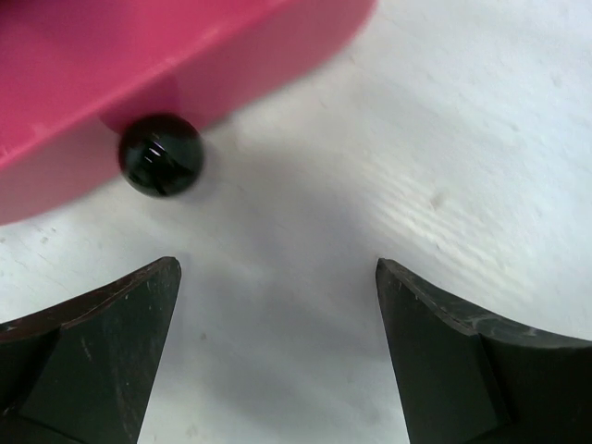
The forward offset of the small round black knob located at (160, 154) from the gripper's fingertips along the tool axis is 1.7cm.
The gap between the jaw tips and the case located at (139, 55) is about 11.4cm.
The arm's lateral step to align the jaws with the small round black knob located at (160, 154) is 4.0cm to the left.
